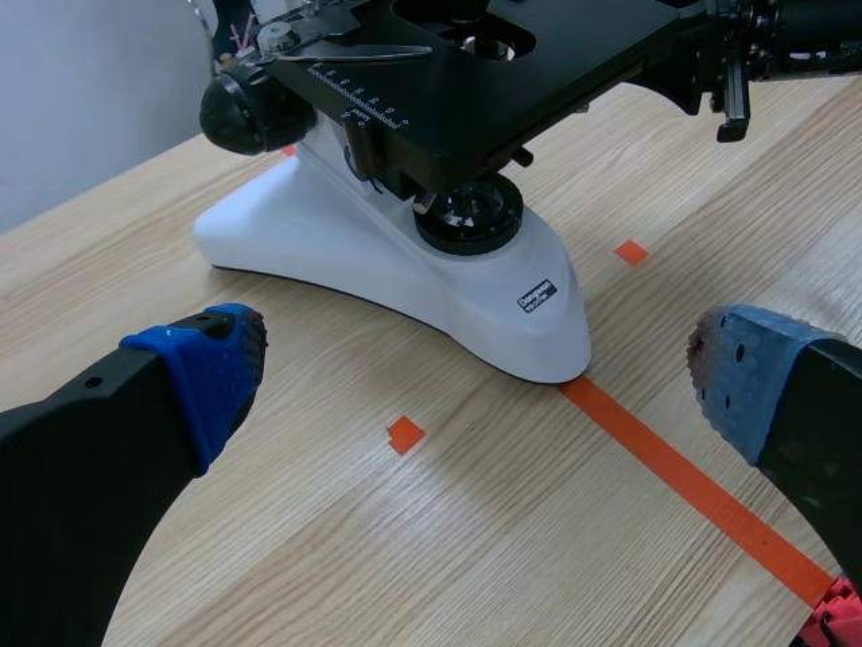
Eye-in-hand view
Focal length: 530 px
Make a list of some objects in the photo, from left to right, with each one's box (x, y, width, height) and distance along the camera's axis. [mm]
1. white microscope: [195, 0, 667, 383], 200 mm
2. orange tape strip: [388, 417, 38, 39], 323 mm
3. orange tape strip: [560, 377, 275, 231], 263 mm
4. orange tape square: [614, 240, 37, 27], 391 mm

